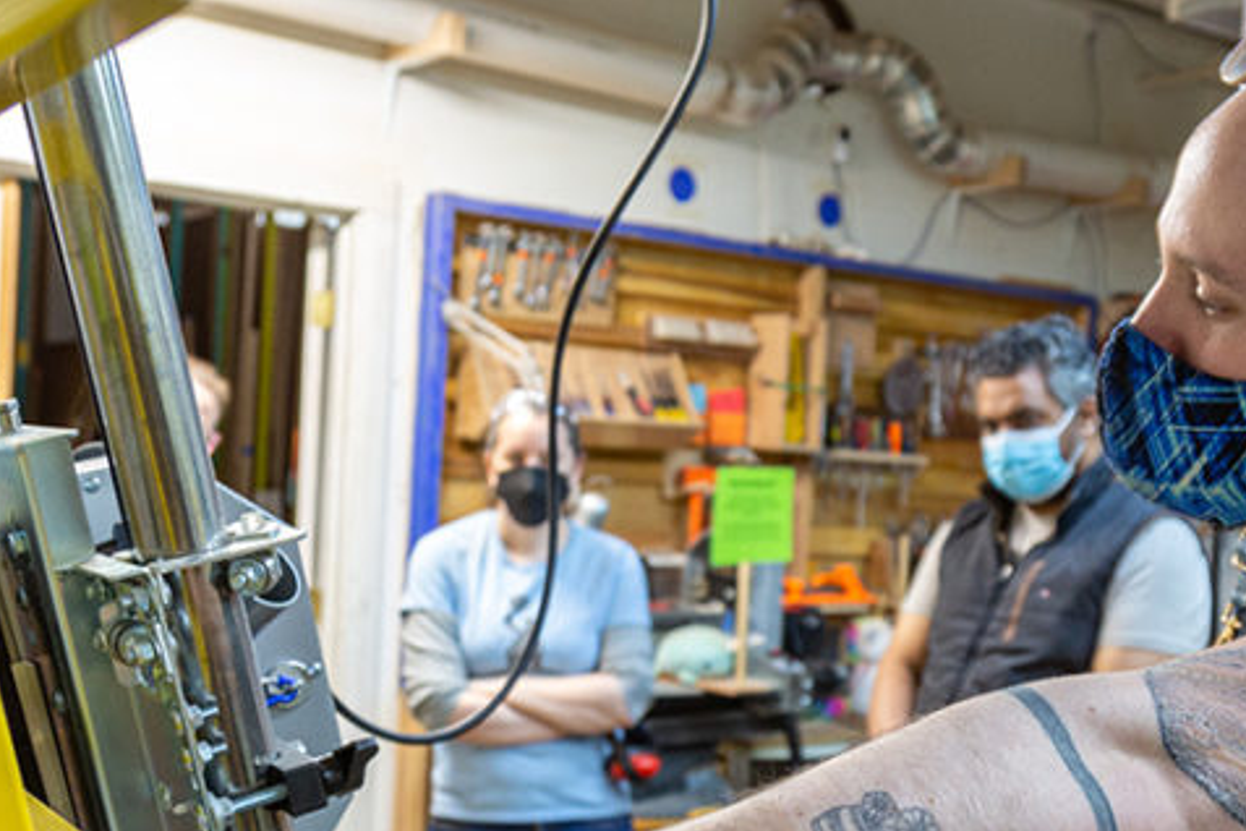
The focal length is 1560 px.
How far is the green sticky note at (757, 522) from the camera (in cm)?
417.6
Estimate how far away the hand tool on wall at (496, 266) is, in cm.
468.8
